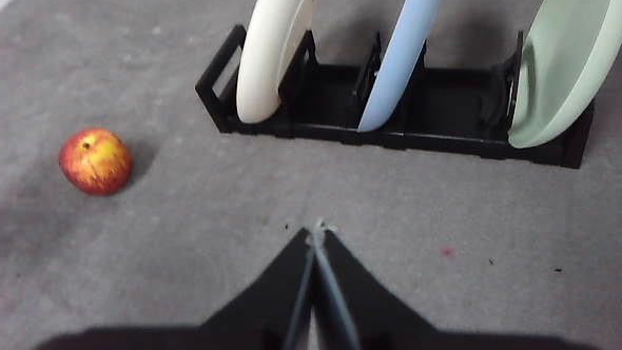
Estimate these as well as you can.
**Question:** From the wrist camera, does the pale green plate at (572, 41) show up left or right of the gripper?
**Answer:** right

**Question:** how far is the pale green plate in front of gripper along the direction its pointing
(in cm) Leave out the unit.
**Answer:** 33

